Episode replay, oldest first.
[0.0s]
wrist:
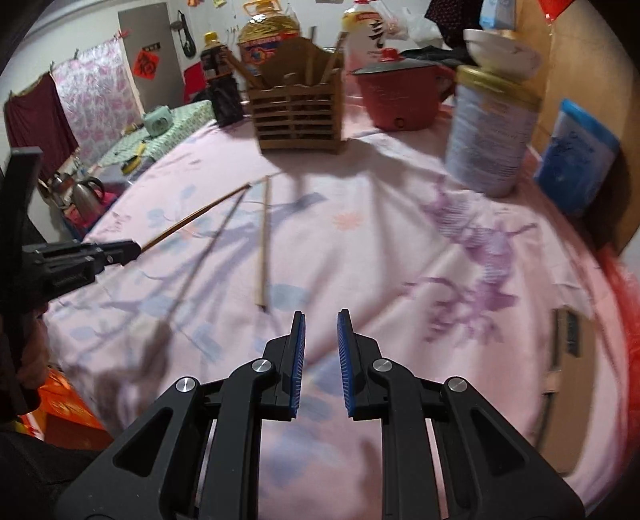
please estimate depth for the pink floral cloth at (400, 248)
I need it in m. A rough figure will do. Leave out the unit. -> 0.25
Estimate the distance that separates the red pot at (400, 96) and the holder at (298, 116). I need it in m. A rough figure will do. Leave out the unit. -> 0.18
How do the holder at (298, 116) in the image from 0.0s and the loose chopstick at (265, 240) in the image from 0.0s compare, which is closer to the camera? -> loose chopstick
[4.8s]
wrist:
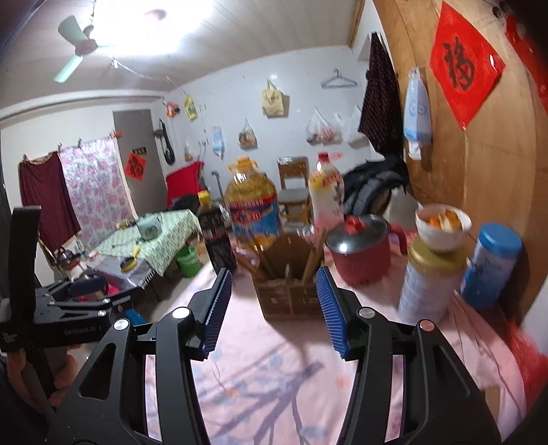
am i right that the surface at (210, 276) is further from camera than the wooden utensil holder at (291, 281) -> Yes.
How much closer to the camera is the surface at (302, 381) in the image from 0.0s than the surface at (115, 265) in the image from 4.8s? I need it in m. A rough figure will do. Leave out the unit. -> 1.19
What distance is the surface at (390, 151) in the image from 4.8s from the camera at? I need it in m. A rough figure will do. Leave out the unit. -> 1.11
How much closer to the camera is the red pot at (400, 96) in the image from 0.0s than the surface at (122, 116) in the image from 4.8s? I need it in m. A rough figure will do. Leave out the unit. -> 1.72
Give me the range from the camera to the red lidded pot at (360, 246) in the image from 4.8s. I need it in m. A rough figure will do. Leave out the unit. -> 0.45
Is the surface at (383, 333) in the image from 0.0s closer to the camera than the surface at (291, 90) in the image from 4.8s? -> Yes.
